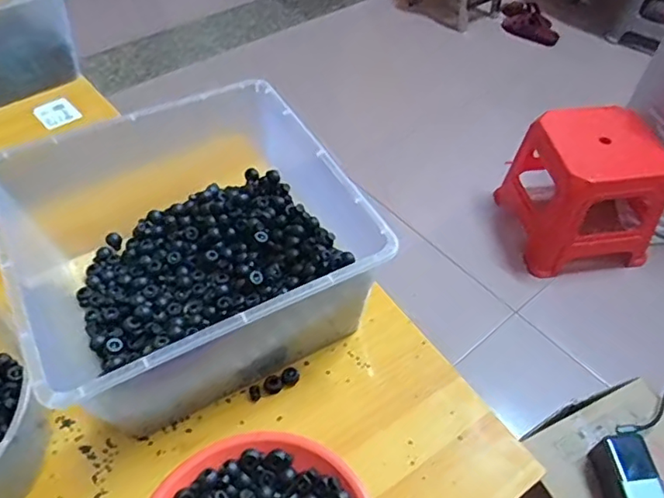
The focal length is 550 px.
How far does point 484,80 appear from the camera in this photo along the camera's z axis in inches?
70.50

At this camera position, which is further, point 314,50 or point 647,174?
point 314,50

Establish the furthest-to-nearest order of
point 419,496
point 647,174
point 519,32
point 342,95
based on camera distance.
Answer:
1. point 342,95
2. point 519,32
3. point 647,174
4. point 419,496

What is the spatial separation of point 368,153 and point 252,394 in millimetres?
1540

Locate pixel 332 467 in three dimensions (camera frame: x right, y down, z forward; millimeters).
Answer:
(1, 191, 478)

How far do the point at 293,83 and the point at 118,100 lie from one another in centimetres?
52.8

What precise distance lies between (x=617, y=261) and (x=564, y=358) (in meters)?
0.299

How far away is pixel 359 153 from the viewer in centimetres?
199.4

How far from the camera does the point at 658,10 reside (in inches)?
67.02

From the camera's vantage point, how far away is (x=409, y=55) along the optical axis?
1.833 metres

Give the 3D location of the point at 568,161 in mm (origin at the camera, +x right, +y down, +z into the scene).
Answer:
(472, -173, 1072)

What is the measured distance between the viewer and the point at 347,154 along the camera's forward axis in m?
2.002

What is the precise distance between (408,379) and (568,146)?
739mm

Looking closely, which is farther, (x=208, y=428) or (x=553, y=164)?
(x=553, y=164)

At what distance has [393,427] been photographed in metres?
0.525

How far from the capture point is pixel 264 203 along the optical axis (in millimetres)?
654

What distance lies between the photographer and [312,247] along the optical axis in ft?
1.938

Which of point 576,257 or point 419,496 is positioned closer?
point 419,496

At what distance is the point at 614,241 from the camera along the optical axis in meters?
1.175

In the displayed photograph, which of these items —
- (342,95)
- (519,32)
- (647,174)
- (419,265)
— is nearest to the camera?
(647,174)

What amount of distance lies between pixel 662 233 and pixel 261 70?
123.8 cm

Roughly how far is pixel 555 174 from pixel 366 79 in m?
0.921

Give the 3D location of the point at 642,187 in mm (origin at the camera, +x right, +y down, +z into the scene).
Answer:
(640, -127, 1091)
